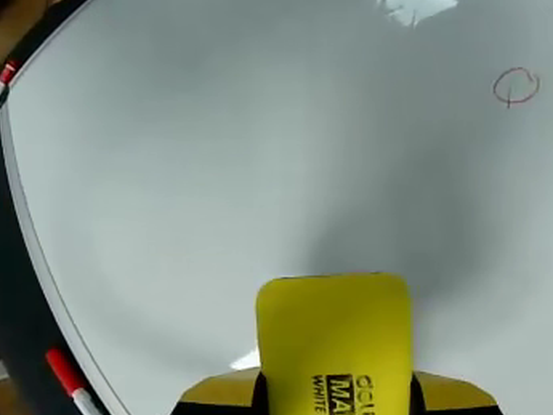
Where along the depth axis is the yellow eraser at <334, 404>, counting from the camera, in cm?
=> 9.1
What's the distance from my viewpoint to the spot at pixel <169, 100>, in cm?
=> 21.2
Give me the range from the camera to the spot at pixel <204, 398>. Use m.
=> 0.086
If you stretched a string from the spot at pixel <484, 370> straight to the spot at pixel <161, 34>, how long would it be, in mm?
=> 316
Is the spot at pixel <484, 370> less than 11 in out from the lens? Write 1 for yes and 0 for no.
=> 1
